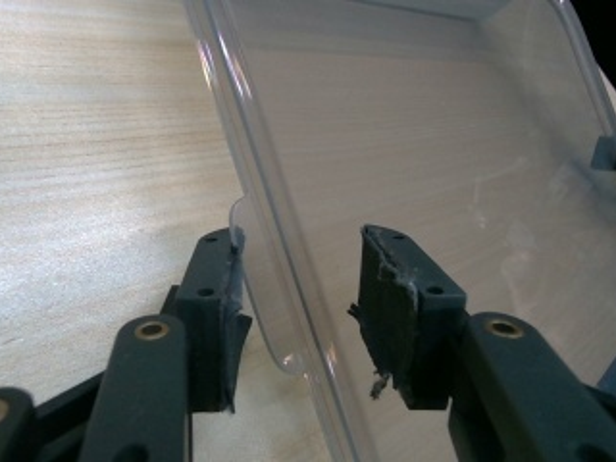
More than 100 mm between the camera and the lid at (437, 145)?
yes

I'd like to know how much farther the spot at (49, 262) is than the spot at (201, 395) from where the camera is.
23 mm

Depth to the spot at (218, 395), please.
71 mm

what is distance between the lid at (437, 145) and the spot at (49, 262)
188 mm

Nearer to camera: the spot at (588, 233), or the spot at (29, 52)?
the spot at (29, 52)

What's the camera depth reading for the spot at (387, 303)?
84 mm

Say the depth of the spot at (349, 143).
177 mm

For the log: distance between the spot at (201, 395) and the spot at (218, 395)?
3 mm

